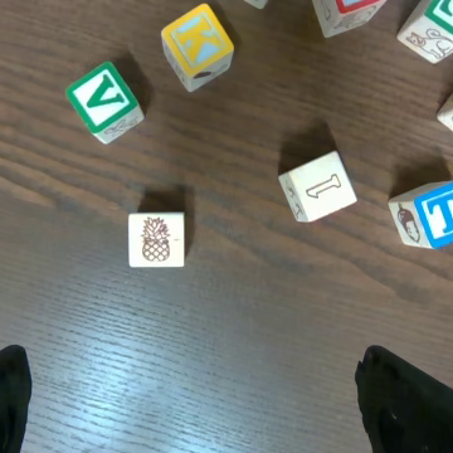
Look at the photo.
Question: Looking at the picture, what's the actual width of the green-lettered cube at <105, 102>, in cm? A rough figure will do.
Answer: The green-lettered cube at <105, 102>: about 3 cm.

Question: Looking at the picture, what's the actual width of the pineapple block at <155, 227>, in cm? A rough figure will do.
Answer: The pineapple block at <155, 227>: about 3 cm.

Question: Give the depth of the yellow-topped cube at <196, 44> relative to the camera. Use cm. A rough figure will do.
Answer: Looks like 22 cm.

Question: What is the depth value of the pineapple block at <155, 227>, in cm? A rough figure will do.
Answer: Close to 22 cm.

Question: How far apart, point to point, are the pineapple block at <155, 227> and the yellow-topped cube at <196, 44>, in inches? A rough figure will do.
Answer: It comes to 4 in.

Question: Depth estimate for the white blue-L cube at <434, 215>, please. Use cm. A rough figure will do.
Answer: Maybe 22 cm.

